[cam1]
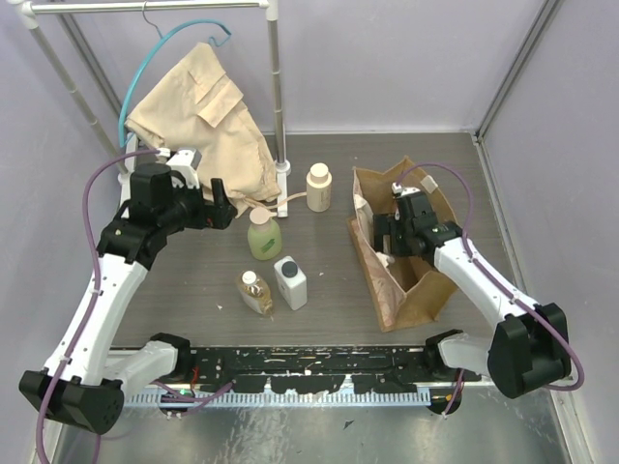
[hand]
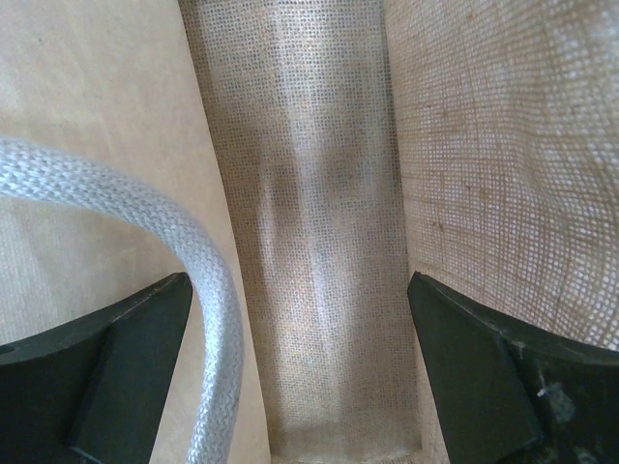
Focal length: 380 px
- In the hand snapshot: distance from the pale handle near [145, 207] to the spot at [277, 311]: 6 inches
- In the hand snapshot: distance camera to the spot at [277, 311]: 10 inches
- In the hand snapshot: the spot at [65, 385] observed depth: 3 inches
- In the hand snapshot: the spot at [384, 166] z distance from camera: 9 inches
